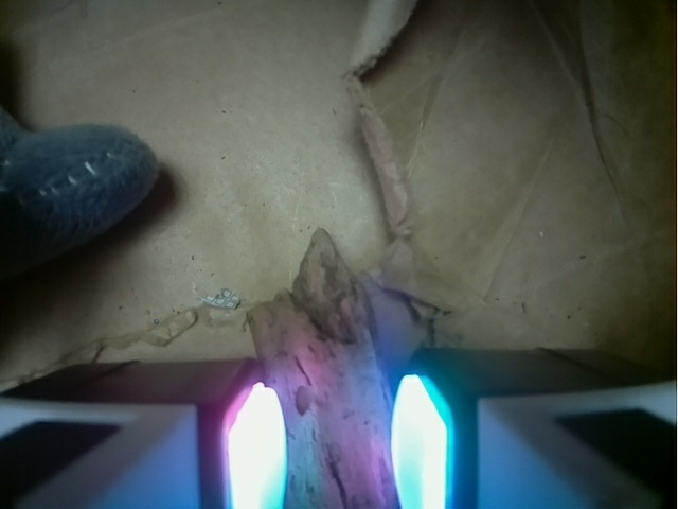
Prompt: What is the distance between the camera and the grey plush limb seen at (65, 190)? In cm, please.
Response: 5.0 centimetres.

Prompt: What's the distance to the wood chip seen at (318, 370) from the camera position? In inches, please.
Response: 2.5 inches.

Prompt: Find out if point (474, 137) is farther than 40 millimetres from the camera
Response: Yes.

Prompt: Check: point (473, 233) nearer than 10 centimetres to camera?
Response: Yes.

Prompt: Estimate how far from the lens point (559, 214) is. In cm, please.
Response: 6.8 centimetres.

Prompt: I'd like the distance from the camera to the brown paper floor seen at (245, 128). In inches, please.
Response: 2.7 inches.

